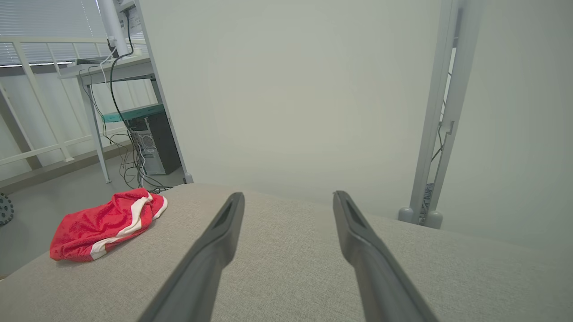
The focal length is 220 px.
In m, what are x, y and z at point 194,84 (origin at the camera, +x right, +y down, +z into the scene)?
(-0.352, -0.365, 0.844)

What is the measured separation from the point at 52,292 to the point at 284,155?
2.121 ft

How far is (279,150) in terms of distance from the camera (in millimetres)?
798

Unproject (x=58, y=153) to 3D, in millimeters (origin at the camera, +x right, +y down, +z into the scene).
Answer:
(-2126, -241, 1990)

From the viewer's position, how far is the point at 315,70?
0.627 meters

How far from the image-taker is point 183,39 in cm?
77.9

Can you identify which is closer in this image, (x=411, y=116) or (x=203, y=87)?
(x=411, y=116)

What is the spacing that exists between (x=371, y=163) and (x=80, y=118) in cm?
273.3

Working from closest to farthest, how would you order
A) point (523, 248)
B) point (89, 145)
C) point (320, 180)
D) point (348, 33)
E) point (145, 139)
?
point (523, 248) → point (348, 33) → point (320, 180) → point (145, 139) → point (89, 145)

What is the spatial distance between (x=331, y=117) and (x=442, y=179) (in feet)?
1.152

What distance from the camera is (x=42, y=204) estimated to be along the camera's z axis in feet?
4.975

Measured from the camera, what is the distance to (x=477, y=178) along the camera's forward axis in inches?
21.70

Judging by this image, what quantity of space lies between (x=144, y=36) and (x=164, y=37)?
0.104 m

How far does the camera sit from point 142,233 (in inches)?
17.11

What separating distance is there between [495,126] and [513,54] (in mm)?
150

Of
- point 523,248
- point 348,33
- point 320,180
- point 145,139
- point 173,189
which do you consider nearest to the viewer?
point 523,248

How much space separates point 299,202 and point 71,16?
2.593 meters

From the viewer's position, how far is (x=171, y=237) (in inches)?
16.33

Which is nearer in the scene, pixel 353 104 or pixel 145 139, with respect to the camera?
pixel 353 104

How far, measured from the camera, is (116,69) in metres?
1.106

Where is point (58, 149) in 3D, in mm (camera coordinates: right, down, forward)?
(-2094, -279, 1960)

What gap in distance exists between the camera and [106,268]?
356mm
